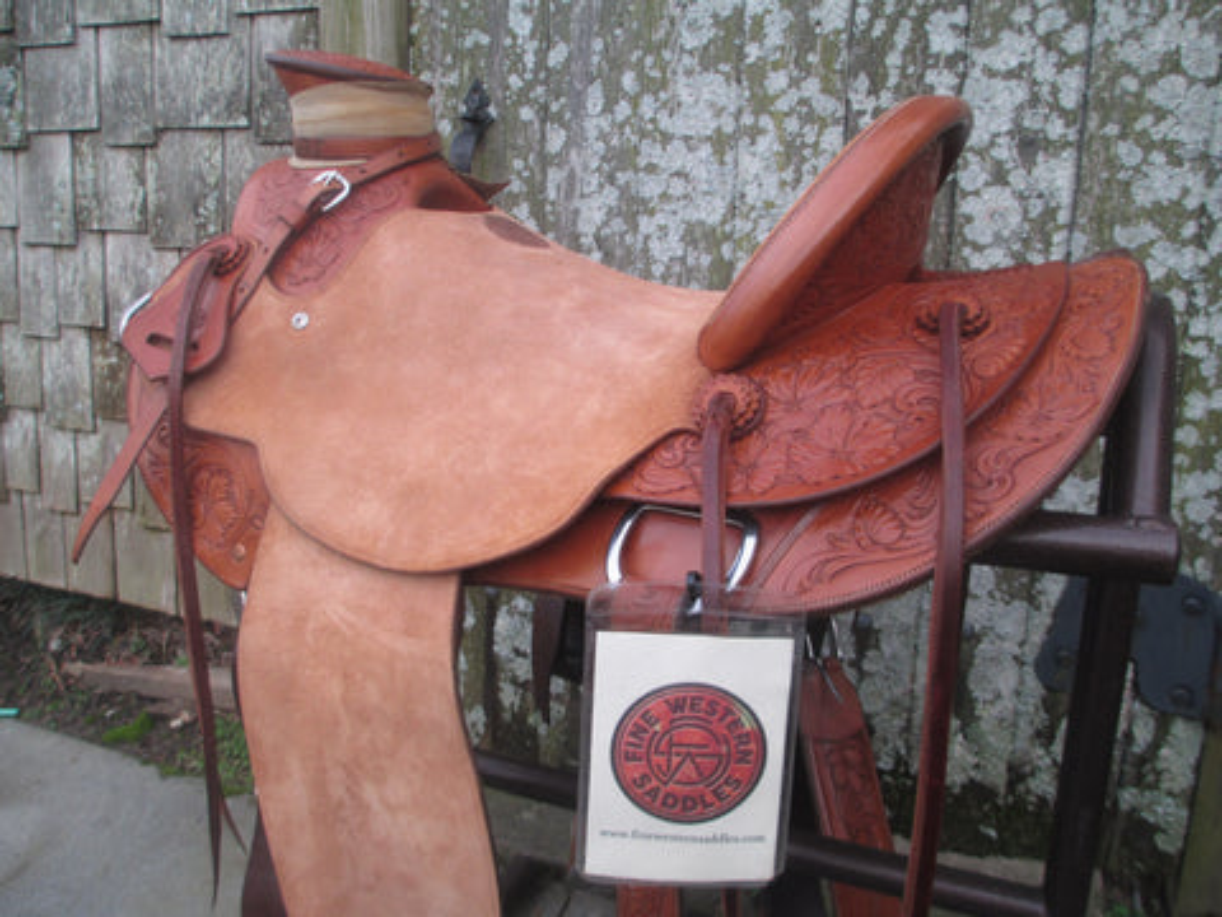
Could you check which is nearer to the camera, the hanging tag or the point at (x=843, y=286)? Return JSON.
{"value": "hanging tag"}
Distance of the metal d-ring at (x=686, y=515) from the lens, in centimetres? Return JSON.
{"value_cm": 60.5}
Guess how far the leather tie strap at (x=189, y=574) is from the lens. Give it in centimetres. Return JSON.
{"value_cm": 68.9}
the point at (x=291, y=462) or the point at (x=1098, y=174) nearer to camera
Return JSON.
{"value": "point at (x=291, y=462)"}
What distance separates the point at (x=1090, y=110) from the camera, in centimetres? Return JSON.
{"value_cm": 100.8}
